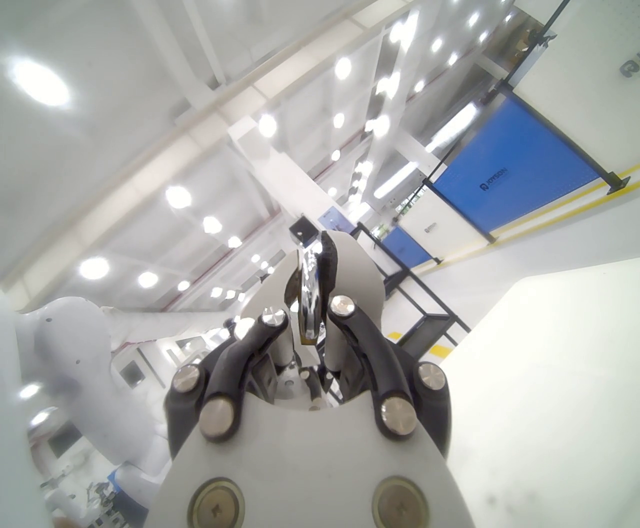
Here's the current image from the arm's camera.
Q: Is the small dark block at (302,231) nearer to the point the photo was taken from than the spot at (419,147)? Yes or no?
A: Yes.
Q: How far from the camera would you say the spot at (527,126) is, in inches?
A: Somewhere near 71.3 inches.
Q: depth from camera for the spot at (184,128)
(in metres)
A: Approximately 2.016 metres.
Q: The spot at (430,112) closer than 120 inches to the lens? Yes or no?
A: No.
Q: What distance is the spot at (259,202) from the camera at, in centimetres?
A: Estimated at 396.6 centimetres.
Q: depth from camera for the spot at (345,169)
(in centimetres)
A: The camera is 474.6 centimetres from the spot at (345,169).
